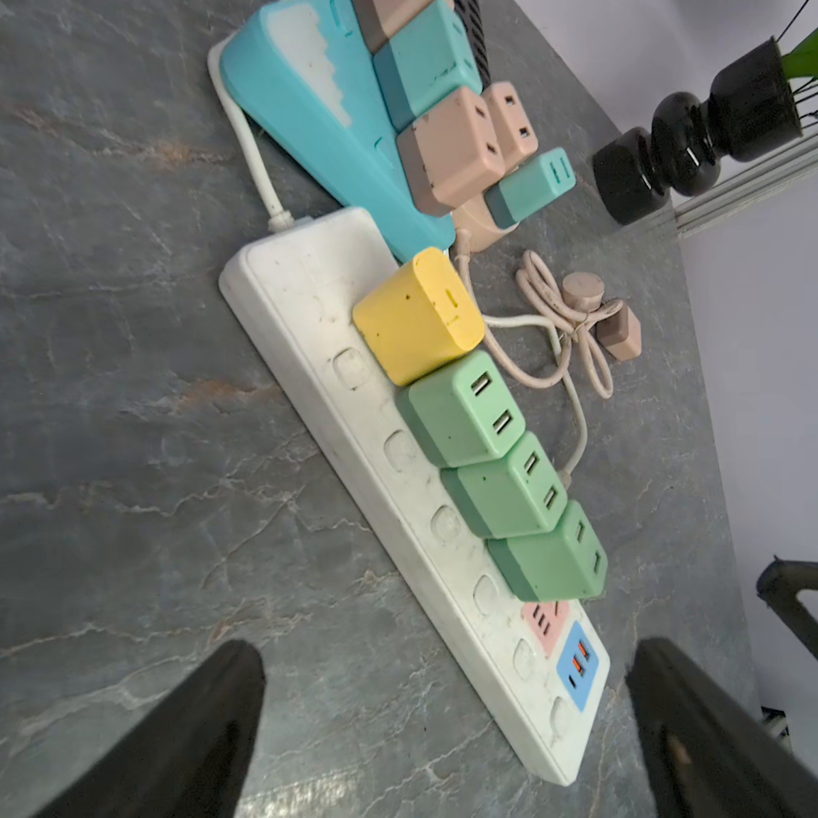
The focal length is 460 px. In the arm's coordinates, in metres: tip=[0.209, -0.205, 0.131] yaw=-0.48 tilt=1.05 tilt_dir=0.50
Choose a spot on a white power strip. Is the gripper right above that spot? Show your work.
White power strip: at (294, 282)
Where the gripper would land: (222, 623)
Offset right in the picture ≈ -0.002 m
Offset up in the picture ≈ 0.124 m
Picture right, in the arm's axes = (cos(yaw), sin(yaw)) = (cos(-0.48), sin(-0.48)) = (0.887, -0.462)
Picture up, in the arm's axes = (-sin(yaw), cos(yaw)) = (0.462, 0.887)
Move = offset right · picture right + offset up · picture up = -0.002 · (0.887, -0.462) + 0.124 · (0.462, 0.887) = (0.056, 0.111) m
Target = tip + move = (0.209, -0.205) + (0.056, 0.111) = (0.265, -0.094) m
Distance to move = √(0.056² + 0.111²) = 0.124 m
Lined up (within 0.02 m)? 0.124 ≥ 0.02, so no
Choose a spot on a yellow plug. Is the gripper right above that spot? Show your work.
Yellow plug: at (416, 319)
Where the gripper would land: (222, 623)
Offset right in the picture ≈ 0.037 m
Offset up in the picture ≈ 0.109 m
Picture right, in the arm's axes = (cos(yaw), sin(yaw)) = (cos(-0.48), sin(-0.48)) = (0.887, -0.462)
Picture up, in the arm's axes = (-sin(yaw), cos(yaw)) = (0.462, 0.887)
Move = offset right · picture right + offset up · picture up = 0.037 · (0.887, -0.462) + 0.109 · (0.462, 0.887) = (0.083, 0.080) m
Target = tip + move = (0.209, -0.205) + (0.083, 0.080) = (0.292, -0.125) m
Distance to move = √(0.083² + 0.080²) = 0.115 m
Lined up (within 0.02 m)? 0.115 ≥ 0.02, so no
